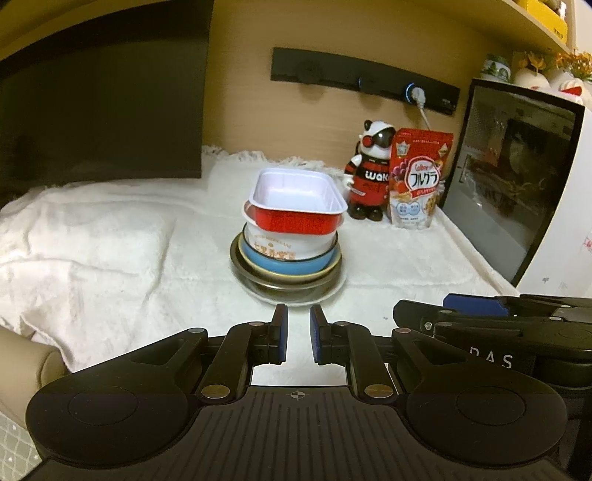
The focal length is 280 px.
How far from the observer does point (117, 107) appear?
0.471 metres

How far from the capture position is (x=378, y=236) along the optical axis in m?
0.616

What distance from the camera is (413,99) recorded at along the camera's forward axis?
573 millimetres

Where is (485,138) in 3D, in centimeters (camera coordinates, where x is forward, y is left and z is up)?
(51.6, -45.1, 25.6)

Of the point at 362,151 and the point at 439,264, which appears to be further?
the point at 362,151

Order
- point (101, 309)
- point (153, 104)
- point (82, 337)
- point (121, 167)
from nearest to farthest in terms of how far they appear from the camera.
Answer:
point (82, 337), point (101, 309), point (153, 104), point (121, 167)

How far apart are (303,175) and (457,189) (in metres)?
0.458

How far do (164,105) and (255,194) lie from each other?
0.351 metres

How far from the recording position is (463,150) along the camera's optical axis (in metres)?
0.609

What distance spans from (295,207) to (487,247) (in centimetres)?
43.8

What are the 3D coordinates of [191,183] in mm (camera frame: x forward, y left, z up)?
(612, 250, 147)

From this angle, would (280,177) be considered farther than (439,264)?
No

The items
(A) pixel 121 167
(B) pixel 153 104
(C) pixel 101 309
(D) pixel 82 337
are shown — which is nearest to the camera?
(D) pixel 82 337

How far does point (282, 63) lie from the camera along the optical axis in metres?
0.552

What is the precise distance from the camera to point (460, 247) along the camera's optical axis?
588 millimetres

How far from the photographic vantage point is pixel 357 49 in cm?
53.8

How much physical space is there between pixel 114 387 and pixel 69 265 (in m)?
0.509

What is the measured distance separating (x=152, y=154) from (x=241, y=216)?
9.93 inches

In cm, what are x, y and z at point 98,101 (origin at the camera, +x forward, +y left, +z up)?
(45.4, 45.9, 33.4)

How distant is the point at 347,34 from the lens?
0.516 meters

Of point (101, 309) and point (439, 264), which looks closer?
point (101, 309)

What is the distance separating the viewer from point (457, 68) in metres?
0.544

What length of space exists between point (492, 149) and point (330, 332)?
646 mm
